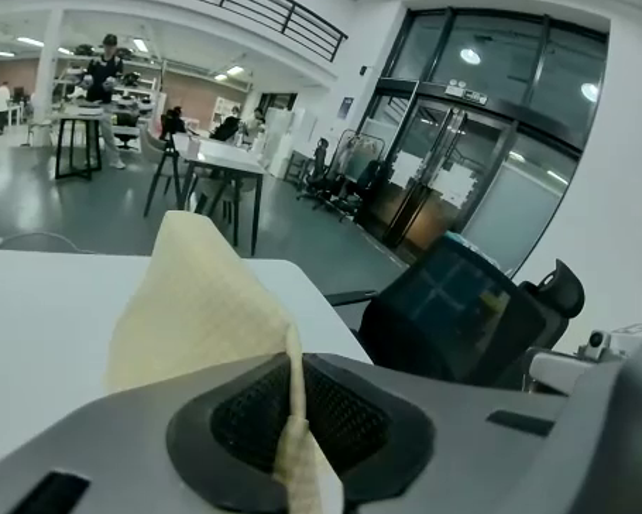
quick q: the surface at (462, 113) farther from cam than the surface at (385, 187)? Format: JSON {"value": false}
Find the distance between the surface at (385, 187) and the surface at (462, 113). Use m. Format: JSON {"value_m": 1.68}
Is the surface at (138, 274) or is the surface at (471, 202) the farther one from the camera? Format: JSON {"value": "surface at (471, 202)"}
